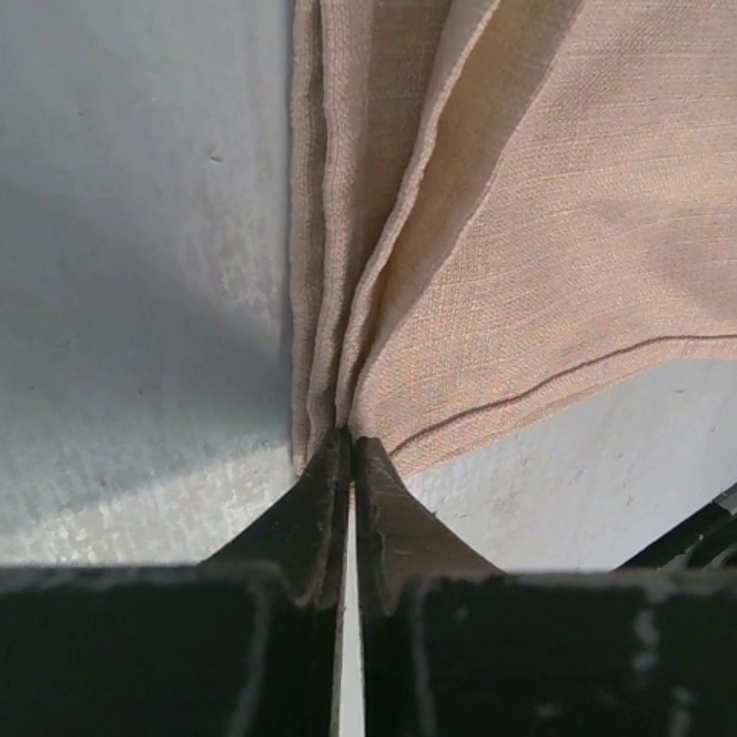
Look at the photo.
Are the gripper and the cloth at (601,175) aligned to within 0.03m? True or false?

false

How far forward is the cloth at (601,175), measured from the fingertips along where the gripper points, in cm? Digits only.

5.6

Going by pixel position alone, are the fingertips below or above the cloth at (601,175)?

below

